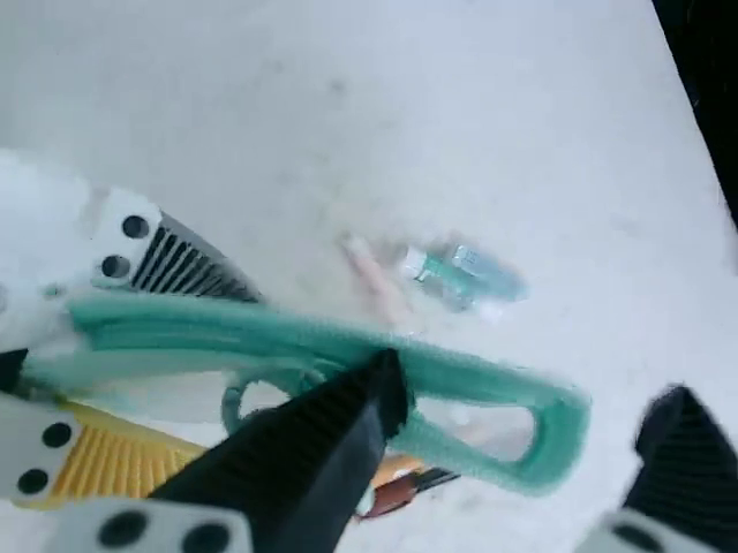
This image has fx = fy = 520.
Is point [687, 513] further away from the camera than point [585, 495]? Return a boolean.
false
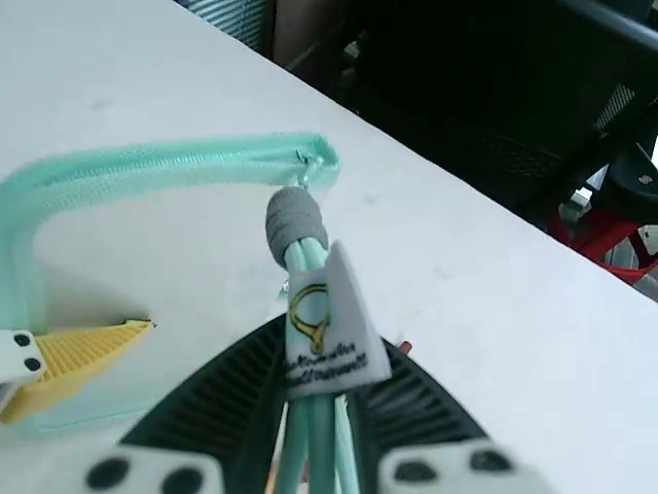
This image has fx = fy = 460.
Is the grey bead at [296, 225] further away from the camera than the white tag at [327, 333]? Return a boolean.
true
